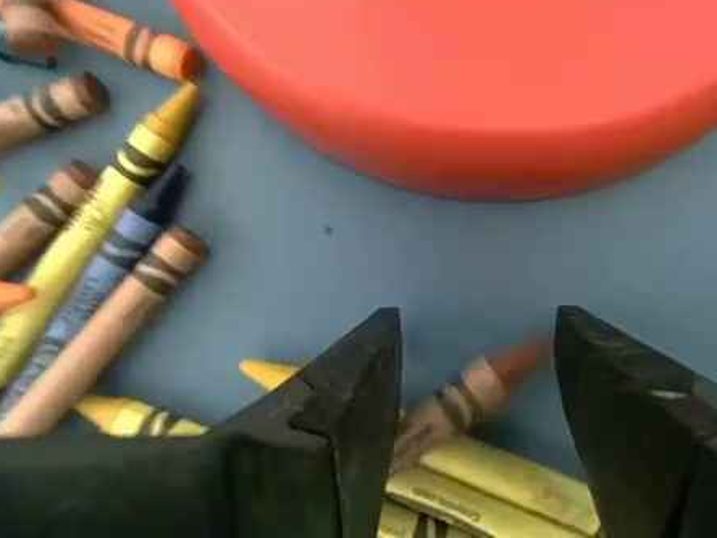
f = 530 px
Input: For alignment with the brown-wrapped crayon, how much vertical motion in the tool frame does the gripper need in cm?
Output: Down: 0.9 centimetres
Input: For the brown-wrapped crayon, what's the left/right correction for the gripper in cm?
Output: Left: 0.3 centimetres
